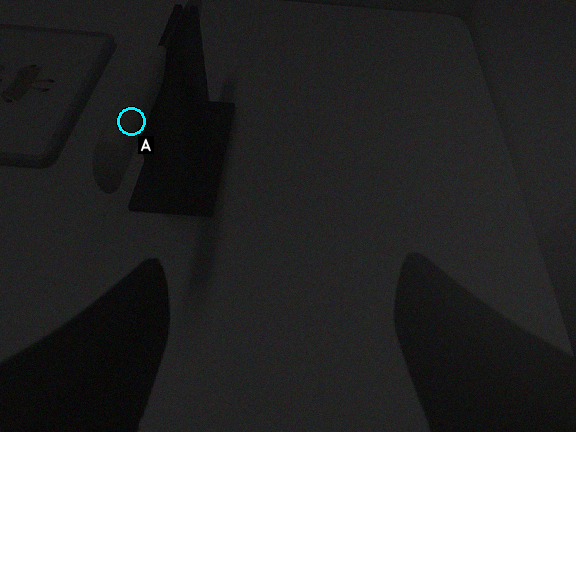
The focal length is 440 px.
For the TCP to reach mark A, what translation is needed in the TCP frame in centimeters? left by 9.4 cm / up by 0.2 cm / forward by 17.8 cm
